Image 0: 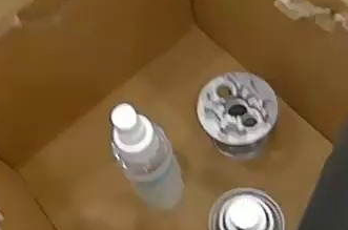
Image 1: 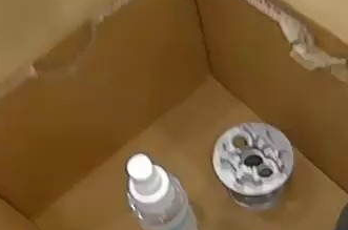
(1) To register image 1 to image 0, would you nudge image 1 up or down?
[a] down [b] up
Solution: [b]
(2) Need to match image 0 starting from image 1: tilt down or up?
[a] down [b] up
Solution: [a]
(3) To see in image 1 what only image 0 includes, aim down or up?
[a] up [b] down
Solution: [b]
